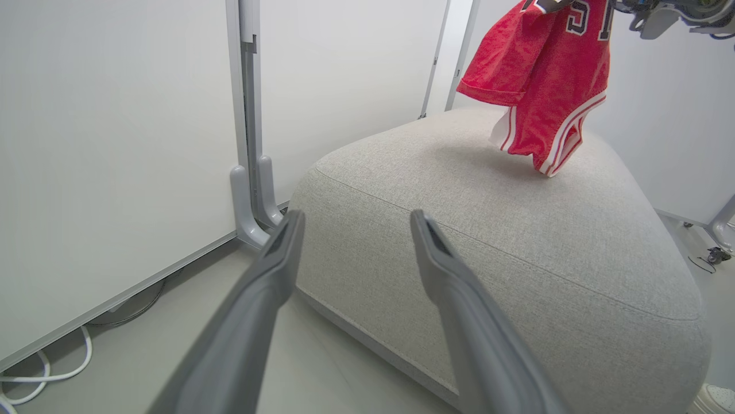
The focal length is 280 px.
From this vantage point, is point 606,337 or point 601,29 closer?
point 606,337

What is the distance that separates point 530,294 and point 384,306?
18.7 cm

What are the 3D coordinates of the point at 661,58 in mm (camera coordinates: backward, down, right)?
(-902, -488, 1027)

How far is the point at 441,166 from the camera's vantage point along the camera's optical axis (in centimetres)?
42.6

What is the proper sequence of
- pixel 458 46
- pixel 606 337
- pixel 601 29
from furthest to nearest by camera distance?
pixel 458 46, pixel 601 29, pixel 606 337

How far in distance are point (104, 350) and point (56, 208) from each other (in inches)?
11.00

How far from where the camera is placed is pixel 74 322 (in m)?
0.431

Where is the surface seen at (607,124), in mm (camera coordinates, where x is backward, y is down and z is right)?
(-1057, -293, 945)

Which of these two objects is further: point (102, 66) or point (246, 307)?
point (102, 66)

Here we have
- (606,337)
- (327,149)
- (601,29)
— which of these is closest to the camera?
(606,337)

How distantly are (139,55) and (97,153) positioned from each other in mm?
154

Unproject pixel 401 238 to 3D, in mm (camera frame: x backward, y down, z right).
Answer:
(-353, 50, 44)

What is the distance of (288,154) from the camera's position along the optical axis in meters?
0.754

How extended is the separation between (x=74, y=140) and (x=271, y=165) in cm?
38.9

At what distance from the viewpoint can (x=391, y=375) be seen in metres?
0.504

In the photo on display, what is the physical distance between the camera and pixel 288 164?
2.527 ft

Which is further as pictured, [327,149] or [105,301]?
[327,149]

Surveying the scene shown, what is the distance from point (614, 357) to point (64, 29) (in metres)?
0.706

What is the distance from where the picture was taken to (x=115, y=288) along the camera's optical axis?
1.560ft

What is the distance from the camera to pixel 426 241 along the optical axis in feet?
0.277

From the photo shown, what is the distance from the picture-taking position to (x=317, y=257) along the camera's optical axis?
44.3 cm

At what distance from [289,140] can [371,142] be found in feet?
0.997

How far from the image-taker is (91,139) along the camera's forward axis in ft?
1.237
